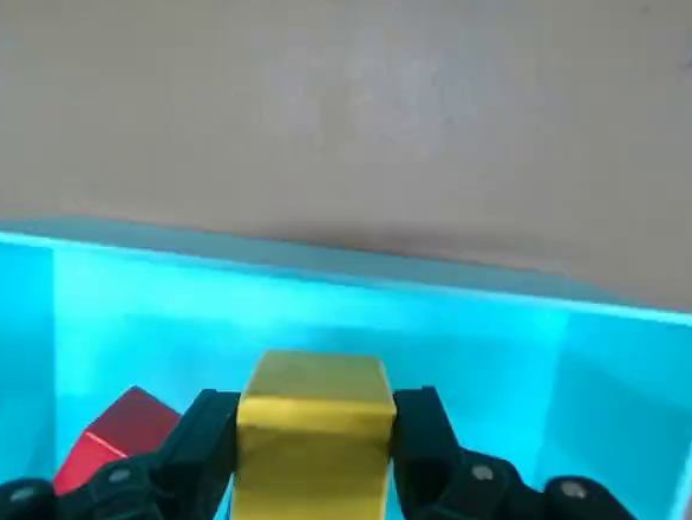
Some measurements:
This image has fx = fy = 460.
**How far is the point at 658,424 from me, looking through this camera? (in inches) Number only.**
7.1

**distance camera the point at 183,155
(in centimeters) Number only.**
25.0

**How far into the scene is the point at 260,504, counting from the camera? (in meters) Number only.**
0.131

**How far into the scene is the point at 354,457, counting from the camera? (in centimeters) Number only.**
12.8

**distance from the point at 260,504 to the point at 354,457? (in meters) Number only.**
0.031

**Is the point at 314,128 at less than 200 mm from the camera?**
nope

